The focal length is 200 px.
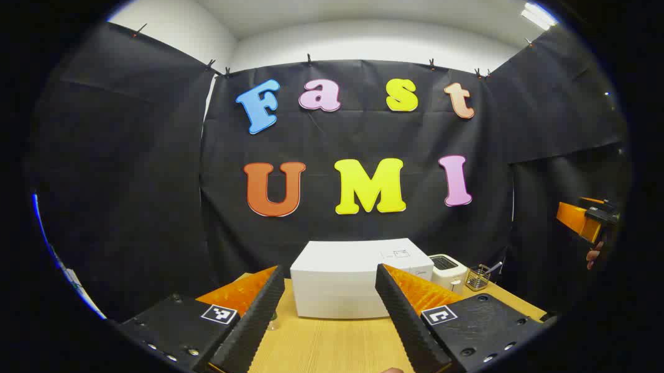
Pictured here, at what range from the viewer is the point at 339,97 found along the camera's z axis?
0.993 meters

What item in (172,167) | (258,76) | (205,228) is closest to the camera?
(172,167)

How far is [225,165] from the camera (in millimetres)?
921

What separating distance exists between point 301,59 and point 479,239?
1.678m

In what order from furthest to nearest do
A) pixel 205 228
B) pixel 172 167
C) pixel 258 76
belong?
1. pixel 258 76
2. pixel 205 228
3. pixel 172 167

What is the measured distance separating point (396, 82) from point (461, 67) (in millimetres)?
661

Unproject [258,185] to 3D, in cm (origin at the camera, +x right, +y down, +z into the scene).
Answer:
(-35.9, -0.1, 93.1)

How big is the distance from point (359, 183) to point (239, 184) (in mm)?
600

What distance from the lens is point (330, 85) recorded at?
3.274ft

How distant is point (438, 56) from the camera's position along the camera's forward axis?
40.05 inches

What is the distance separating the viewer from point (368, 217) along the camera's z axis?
0.935m

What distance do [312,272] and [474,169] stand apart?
1.007 metres

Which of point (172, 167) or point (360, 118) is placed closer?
point (172, 167)

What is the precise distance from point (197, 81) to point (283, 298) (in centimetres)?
129.7

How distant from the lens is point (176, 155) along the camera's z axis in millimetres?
727

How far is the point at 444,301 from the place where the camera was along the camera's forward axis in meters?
0.081

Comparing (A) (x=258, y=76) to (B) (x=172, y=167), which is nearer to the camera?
(B) (x=172, y=167)

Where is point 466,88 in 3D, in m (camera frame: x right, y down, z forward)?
(0.910, -0.745, 0.956)

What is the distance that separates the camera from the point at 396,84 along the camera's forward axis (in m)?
0.979

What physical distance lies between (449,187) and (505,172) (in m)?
0.457

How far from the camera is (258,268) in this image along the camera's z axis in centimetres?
90.0

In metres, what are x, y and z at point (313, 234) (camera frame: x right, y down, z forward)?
(-0.091, 0.261, 0.923)

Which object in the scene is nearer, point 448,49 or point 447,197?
point 447,197
